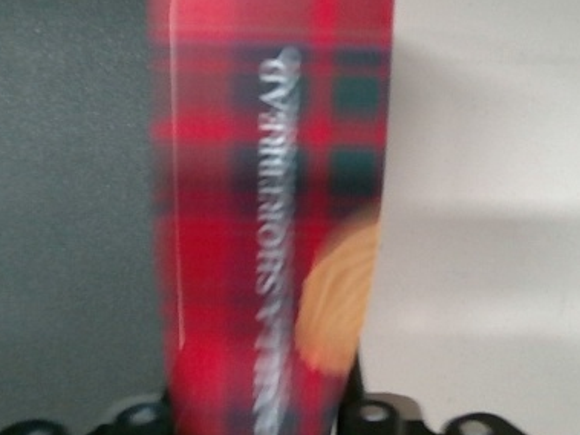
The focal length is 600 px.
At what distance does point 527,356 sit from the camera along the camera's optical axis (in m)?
0.23

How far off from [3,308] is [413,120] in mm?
167

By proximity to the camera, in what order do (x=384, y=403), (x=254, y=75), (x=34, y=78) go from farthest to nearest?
(x=34, y=78) → (x=384, y=403) → (x=254, y=75)

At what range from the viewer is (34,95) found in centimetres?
21.6

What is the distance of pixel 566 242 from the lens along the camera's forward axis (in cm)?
22.8

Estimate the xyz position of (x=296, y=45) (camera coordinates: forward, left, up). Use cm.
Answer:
(9.9, -0.1, 2.9)

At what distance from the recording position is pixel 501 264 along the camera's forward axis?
8.96 inches

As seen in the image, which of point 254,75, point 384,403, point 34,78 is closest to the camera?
point 254,75

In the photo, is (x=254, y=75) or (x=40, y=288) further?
(x=40, y=288)

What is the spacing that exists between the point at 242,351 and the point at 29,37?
0.16m

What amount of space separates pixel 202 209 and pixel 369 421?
0.169ft

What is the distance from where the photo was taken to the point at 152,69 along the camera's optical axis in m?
0.22

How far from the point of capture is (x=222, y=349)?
0.367 feet

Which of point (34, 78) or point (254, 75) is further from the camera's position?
point (34, 78)

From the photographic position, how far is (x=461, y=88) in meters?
0.22

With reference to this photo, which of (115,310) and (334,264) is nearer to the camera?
(334,264)

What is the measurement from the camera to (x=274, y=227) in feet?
0.35

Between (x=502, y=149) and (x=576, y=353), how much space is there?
8.6cm

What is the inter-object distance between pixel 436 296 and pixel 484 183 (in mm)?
47

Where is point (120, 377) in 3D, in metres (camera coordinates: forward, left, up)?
(0.230, 0.063, -0.059)

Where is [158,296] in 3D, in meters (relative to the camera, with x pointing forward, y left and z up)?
(0.226, 0.049, -0.029)

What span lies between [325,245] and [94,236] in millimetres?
139

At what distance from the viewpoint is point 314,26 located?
3.87 inches
